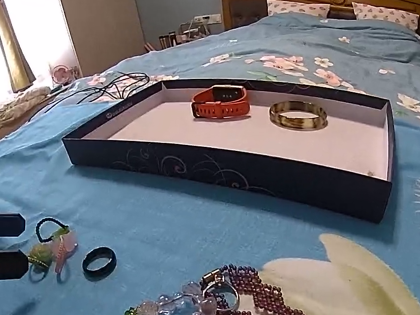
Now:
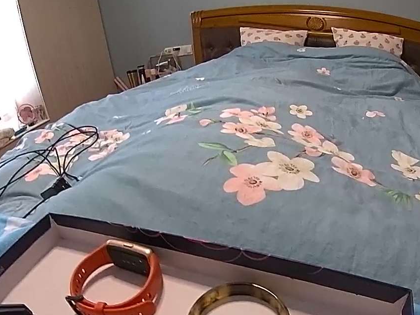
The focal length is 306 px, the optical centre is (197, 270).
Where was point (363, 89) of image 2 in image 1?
[379, 55]
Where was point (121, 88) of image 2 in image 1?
[155, 49]
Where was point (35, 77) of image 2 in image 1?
[70, 40]
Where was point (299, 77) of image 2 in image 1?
[322, 41]
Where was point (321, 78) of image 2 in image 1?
[341, 44]
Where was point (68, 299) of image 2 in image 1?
[193, 103]
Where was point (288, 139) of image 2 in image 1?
[314, 76]
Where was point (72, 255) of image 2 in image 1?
[179, 103]
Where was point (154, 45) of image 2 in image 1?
[185, 14]
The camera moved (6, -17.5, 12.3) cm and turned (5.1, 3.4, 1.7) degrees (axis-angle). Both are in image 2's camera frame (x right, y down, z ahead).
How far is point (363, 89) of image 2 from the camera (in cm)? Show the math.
Match in image 1: (379, 55)
Lens distortion: too large to triangulate
Depth by eye ≈ 98.1 cm
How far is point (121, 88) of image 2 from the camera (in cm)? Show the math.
Match in image 1: (155, 49)
Lens distortion: too large to triangulate
Depth by eye ≈ 238.1 cm
